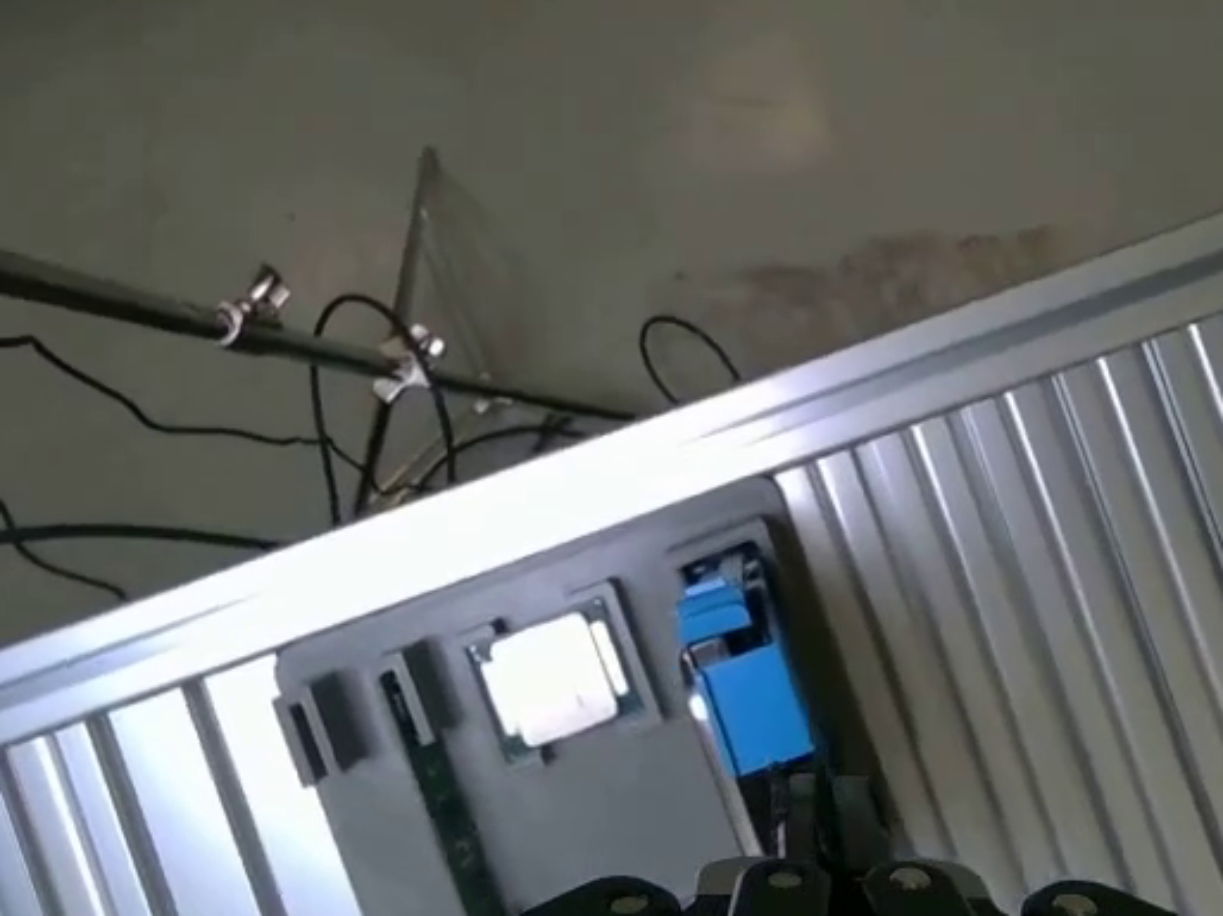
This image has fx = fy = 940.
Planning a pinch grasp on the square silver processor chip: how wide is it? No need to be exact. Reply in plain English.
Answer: Somewhere near 2 inches.
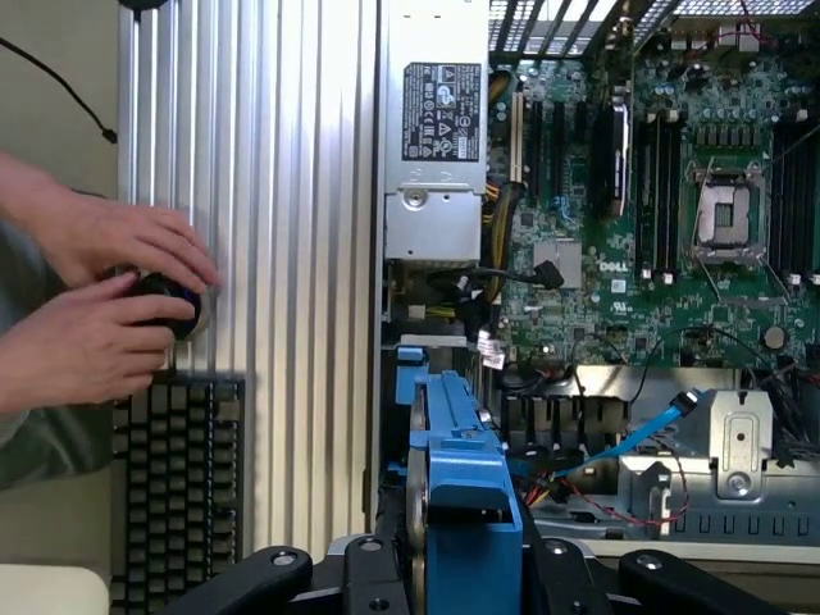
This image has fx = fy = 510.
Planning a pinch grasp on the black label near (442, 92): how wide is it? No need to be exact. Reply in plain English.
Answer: Somewhere near 2 inches.
